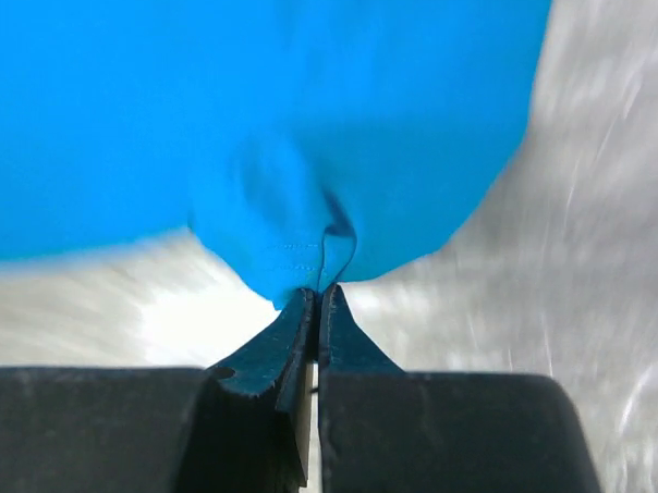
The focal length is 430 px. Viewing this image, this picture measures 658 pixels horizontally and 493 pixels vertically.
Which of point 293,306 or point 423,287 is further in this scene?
point 423,287

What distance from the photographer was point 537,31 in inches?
9.17

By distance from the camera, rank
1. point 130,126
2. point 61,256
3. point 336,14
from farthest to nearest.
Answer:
point 61,256
point 130,126
point 336,14

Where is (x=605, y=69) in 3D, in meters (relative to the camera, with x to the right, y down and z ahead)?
(0.153, -0.098, 0.231)

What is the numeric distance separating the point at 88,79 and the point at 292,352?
0.267m

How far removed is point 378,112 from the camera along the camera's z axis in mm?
250

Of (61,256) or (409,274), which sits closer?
(409,274)

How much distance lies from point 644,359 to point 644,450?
5.8 cm

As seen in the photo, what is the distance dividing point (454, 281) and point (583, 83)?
13.3 centimetres

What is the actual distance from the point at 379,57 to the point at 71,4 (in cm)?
19.0

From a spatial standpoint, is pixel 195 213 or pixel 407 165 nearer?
pixel 407 165

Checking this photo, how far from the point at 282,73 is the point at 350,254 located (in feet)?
0.378

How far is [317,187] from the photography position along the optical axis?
258 millimetres

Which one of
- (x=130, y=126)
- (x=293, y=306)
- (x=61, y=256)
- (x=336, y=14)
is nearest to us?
(x=293, y=306)

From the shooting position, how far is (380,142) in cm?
25.2

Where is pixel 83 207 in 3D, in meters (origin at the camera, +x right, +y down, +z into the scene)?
(-0.167, -0.027, 0.291)

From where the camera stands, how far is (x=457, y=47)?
23.7 centimetres

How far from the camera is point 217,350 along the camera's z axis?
29.4 cm

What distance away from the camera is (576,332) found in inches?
9.99

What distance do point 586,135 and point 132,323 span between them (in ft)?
1.030

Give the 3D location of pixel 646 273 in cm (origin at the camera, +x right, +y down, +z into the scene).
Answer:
(18.4, 1.6, 24.3)

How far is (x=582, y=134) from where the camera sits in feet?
0.781

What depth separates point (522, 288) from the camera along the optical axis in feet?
0.838
